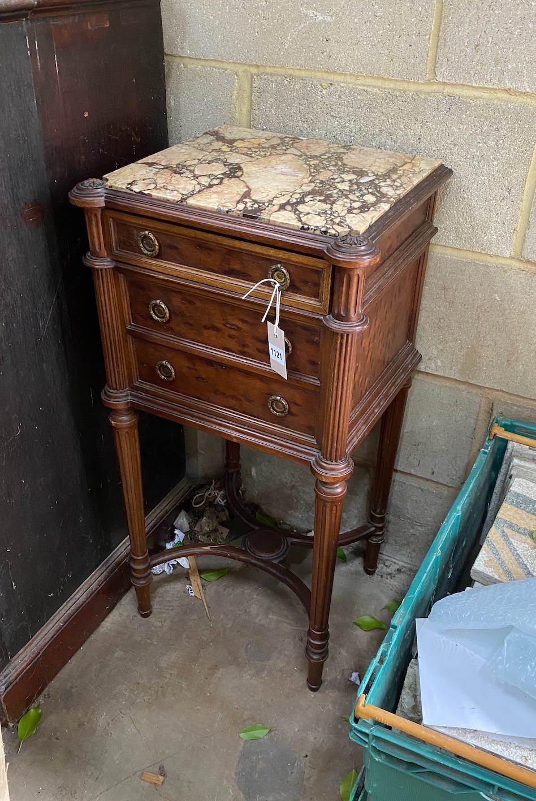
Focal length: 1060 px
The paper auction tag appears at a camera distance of 4.4 feet.
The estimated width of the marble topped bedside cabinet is 1.4 feet.
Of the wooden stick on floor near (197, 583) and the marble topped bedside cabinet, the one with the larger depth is the wooden stick on floor.
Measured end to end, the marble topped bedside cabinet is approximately 2.4 feet.
